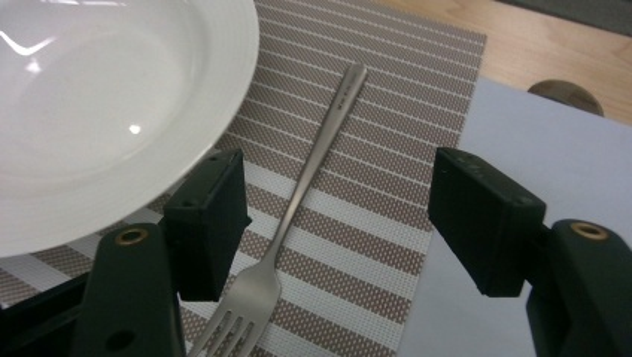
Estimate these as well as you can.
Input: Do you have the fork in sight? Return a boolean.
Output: True
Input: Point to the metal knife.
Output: I can't answer that: there isn't a metal knife in the photo.
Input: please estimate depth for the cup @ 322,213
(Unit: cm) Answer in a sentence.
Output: I don't see any cup in this image.
